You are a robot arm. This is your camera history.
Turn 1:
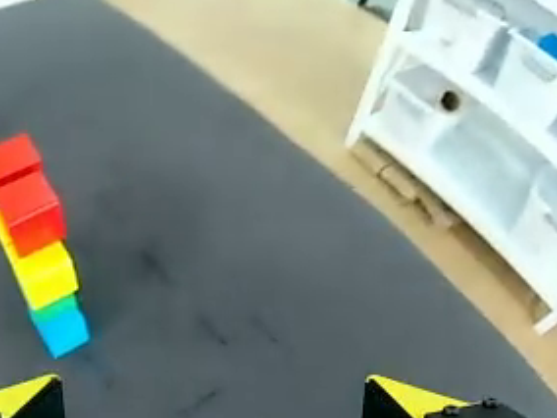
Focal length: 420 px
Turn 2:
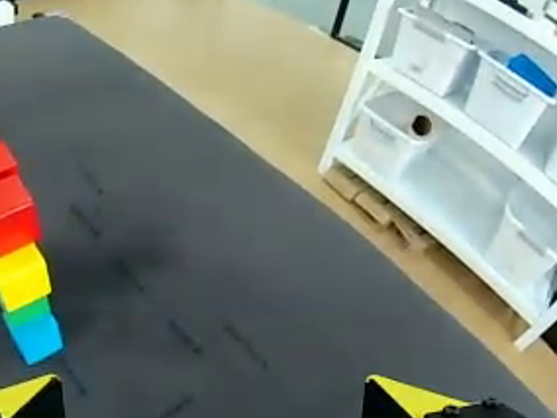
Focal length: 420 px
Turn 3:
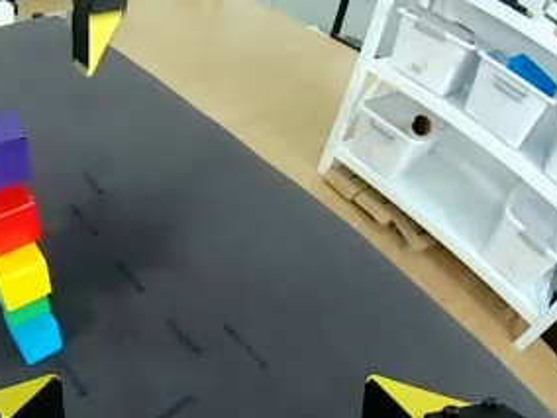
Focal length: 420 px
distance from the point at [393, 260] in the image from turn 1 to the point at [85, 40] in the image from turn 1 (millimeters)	519
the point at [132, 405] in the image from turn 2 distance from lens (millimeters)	237
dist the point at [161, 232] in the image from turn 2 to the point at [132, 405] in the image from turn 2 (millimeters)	160
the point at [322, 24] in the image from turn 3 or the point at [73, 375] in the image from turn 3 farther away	point at [322, 24] in the image from turn 3
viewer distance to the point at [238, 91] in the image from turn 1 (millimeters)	1850
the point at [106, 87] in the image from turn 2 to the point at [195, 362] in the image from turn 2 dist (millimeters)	408
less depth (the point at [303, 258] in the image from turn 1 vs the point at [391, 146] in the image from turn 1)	point at [303, 258] in the image from turn 1
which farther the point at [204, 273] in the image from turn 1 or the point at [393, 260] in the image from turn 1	point at [393, 260] in the image from turn 1
